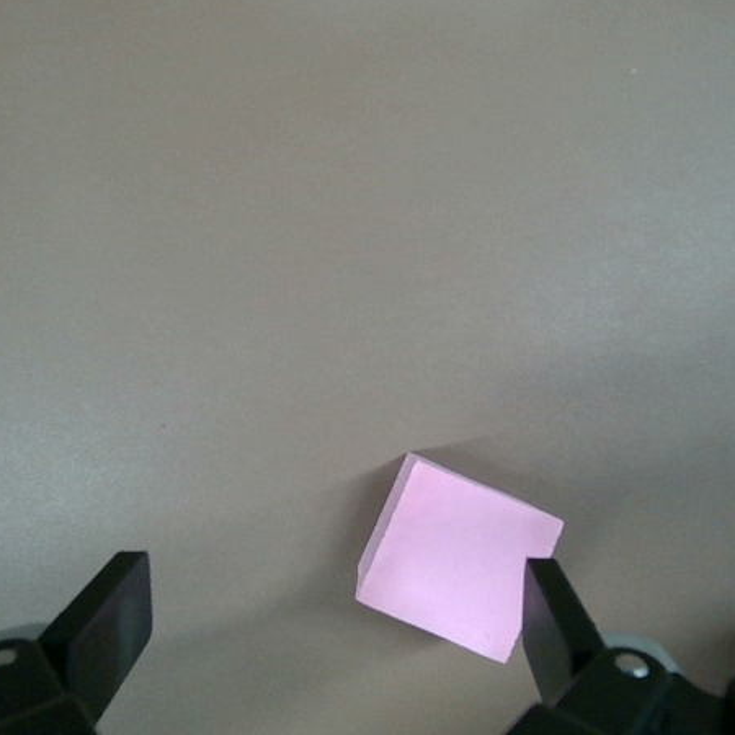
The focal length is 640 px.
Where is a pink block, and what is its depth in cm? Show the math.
Position in the image: (449, 546)
Endpoints: (426, 629), (486, 487)
Apparent size = sqrt((486 - 426)^2 + (629 - 487)^2) = 154 px
Real size ≈ 5.8 cm
Depth = focal length * real size / apparent size = 640 * 5.8 / 154 = 24.1 cm
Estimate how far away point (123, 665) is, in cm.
13.5
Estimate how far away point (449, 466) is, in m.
0.31
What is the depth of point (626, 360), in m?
0.31
